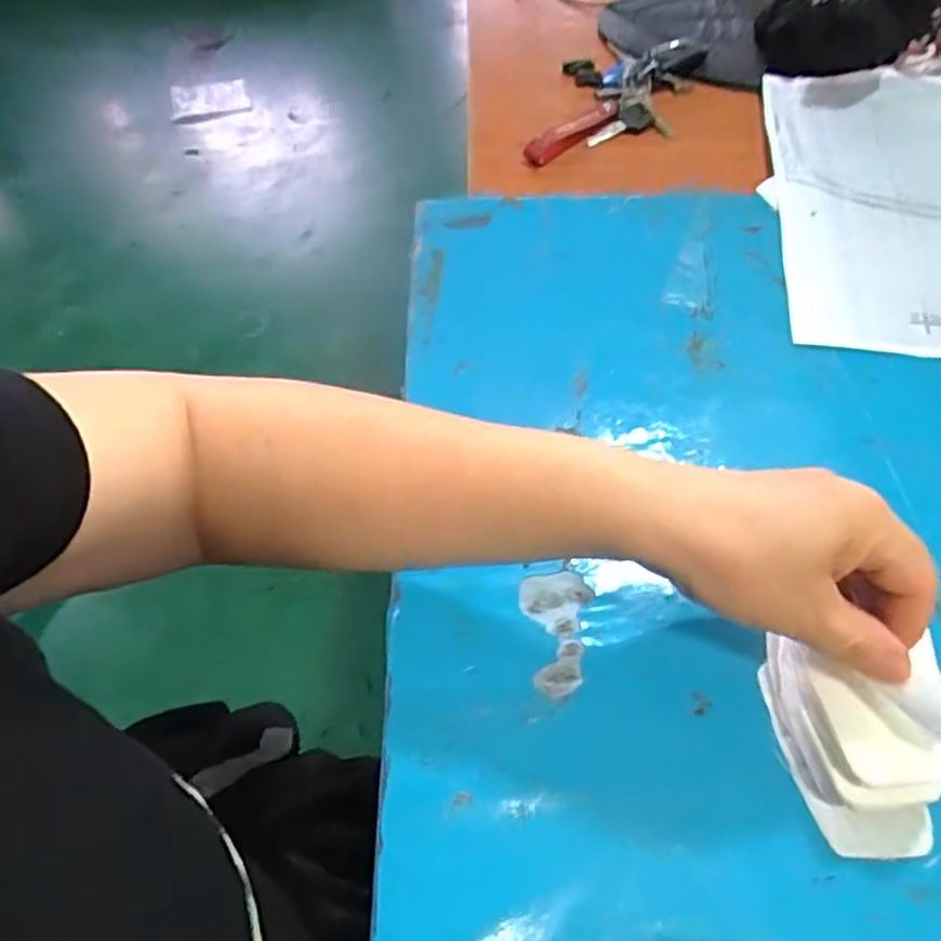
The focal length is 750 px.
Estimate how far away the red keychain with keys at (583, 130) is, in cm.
58.5
